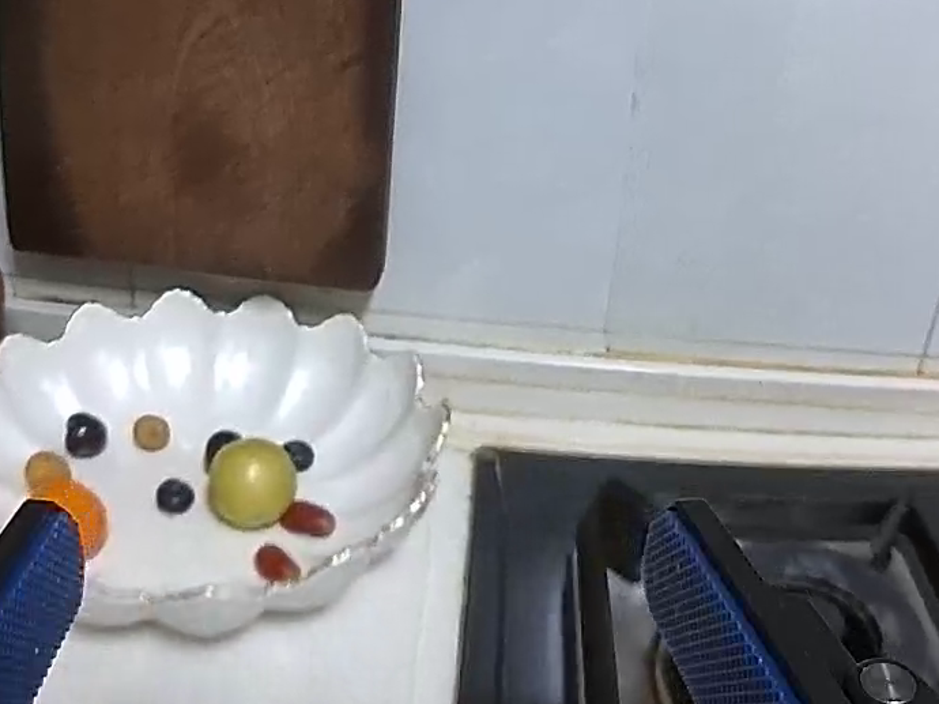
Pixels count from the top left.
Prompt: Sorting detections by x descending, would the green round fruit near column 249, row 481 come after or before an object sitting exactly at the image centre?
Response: after

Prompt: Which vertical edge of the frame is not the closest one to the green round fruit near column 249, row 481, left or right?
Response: right

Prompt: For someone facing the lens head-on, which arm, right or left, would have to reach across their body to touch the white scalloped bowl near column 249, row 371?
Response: left

